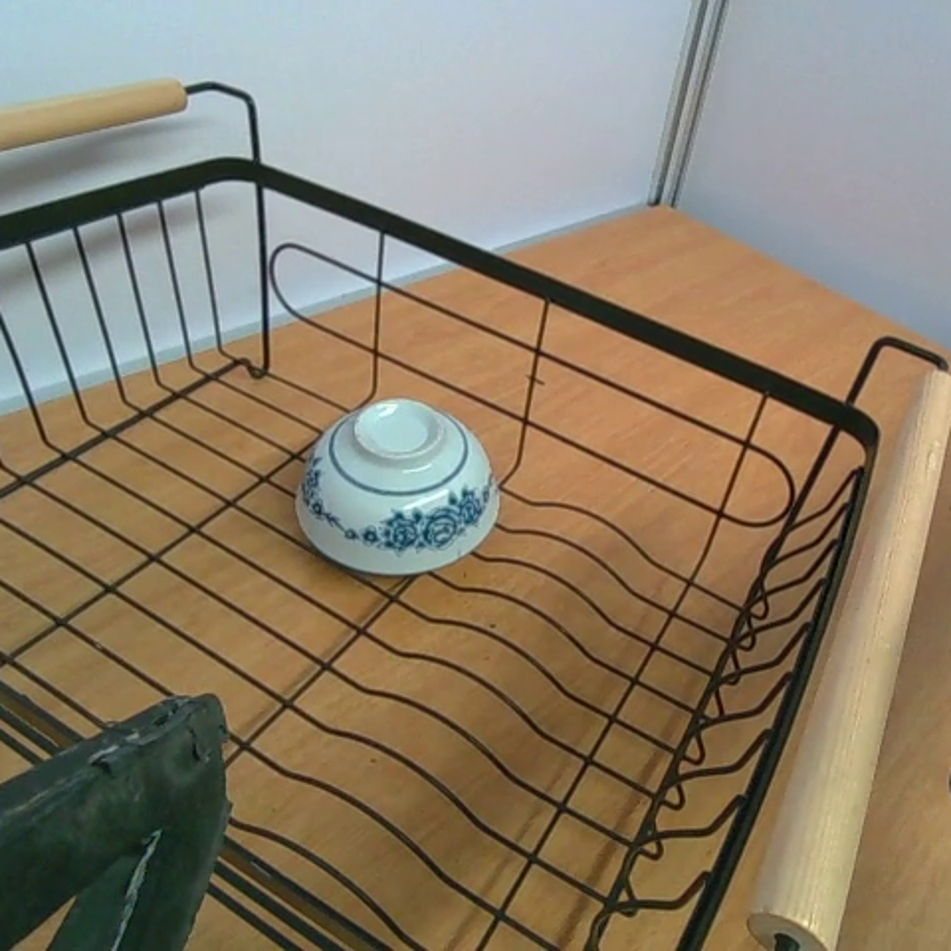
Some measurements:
Of the two upright gridlines in a rule-of-thirds overlay, which one, right or left, is more distant from the wooden handle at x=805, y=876?
left
Facing the lens head-on, would the wooden handle be off to your left or right?
left
